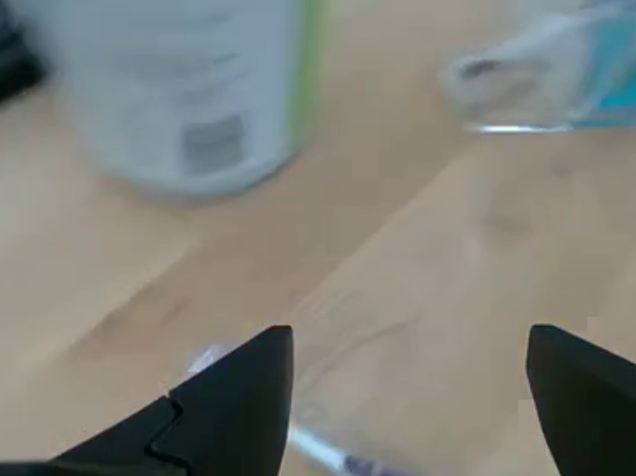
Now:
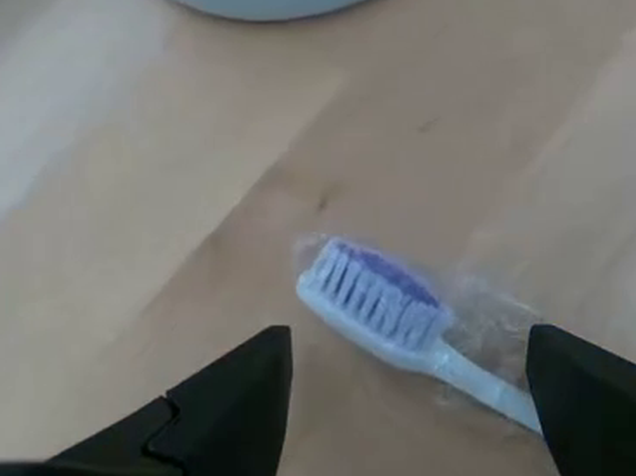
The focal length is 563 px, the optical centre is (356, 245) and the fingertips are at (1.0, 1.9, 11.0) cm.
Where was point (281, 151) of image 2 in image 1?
[154, 276]
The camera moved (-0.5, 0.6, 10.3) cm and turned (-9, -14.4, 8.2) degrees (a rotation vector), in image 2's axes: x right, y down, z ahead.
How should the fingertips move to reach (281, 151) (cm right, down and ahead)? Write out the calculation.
Match in image 1: (154, 276)
Lens distortion: small
Corrected for the turn = (154, 276) rotated by (9, 14.4, -8.2) degrees = (303, 205)
Parallax in y = 205 - 151 = 54 px
Pixels from centre = 205 - 245 = -40 px
Depth = (focal length · move down - pixels from centre · move ahead) / parallax = (563 · 0.6 - (-40) · 10.3) / 54 = (337.8 - (-412)) / 54 = 749.8 / 54 = 13.9 cm
Right of the camera = (x - centre x) · depth / focal length = (281 - 356) · 13.9 / 563 = -1.9 cm
Down from the camera = (y - centre y) · depth / focal length = (151 - 245) · 13.9 / 563 = -2.3 cm
From the fingertips = (right, down, depth) - fingertips = (-1.9, -2.3, 13.9) - (1.0, 1.9, 11.0) = (-2.9, -4.2, 2.9) cm
Would the fingertips close on that exact spot? no
